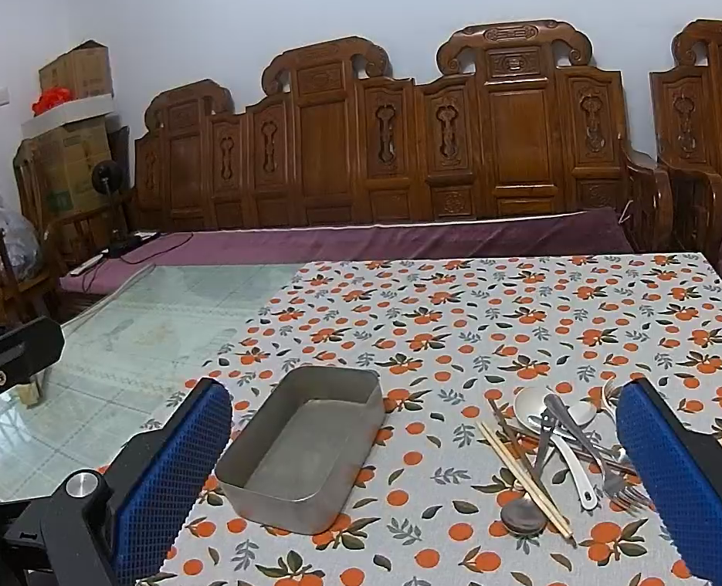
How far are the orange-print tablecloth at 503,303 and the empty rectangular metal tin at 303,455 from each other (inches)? 16.4 inches
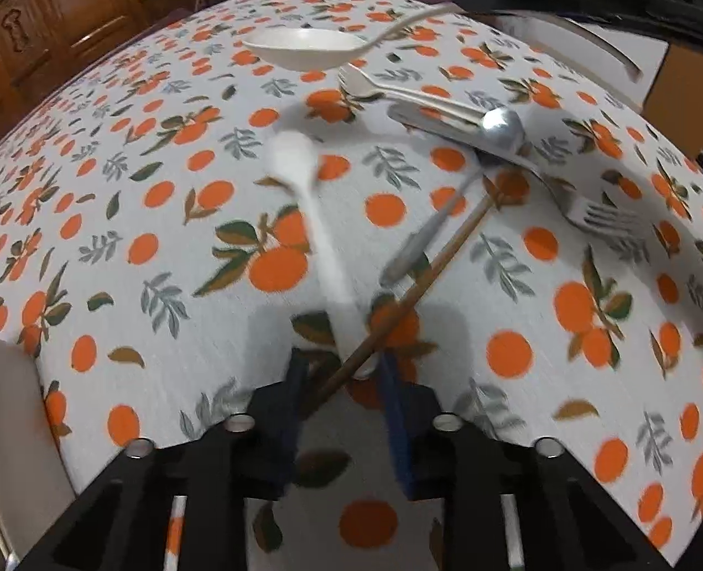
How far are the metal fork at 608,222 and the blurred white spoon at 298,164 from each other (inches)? 7.4 inches
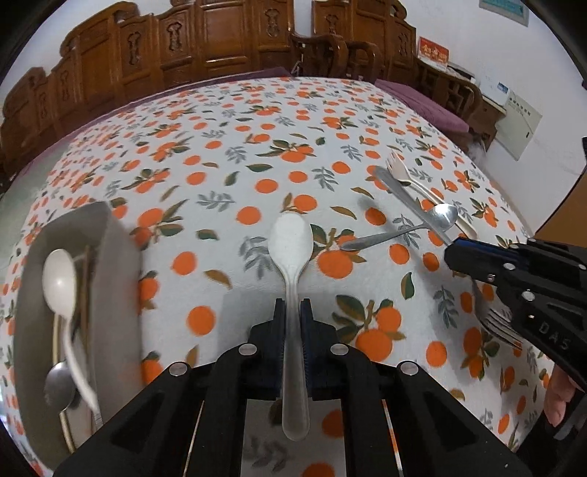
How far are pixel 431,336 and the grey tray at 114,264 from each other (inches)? 9.2 inches
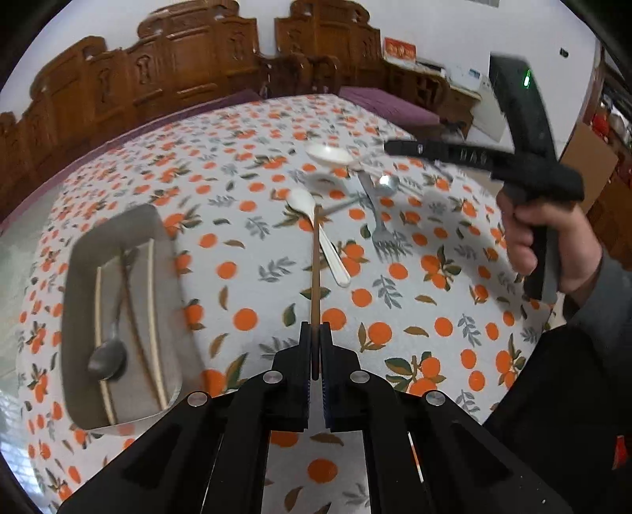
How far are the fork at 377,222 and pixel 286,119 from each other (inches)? 14.2 inches
